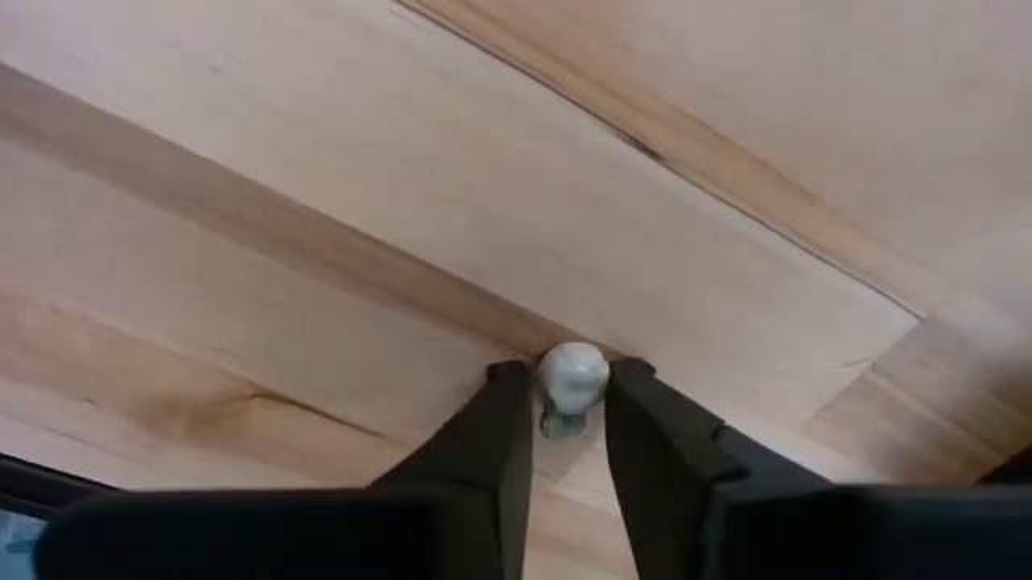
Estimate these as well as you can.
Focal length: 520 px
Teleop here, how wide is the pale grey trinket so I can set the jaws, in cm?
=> 1.1 centimetres
